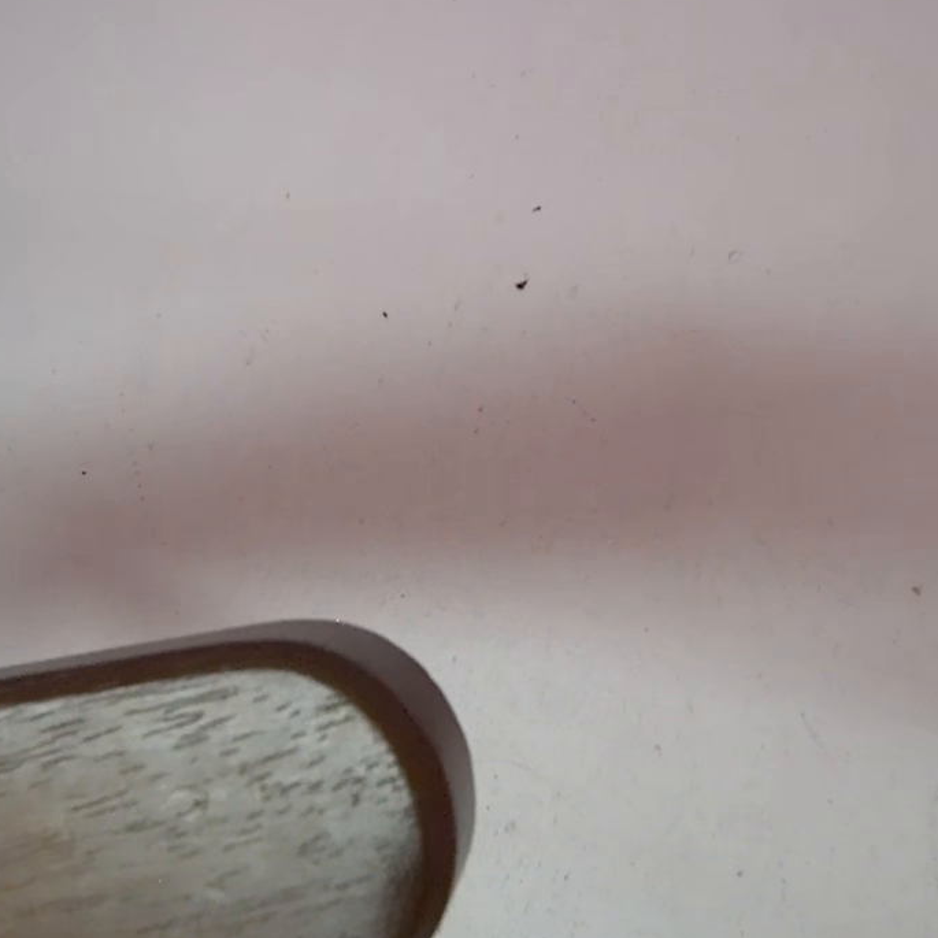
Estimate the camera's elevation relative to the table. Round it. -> 0.26 metres
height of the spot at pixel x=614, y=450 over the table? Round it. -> 0.00 metres
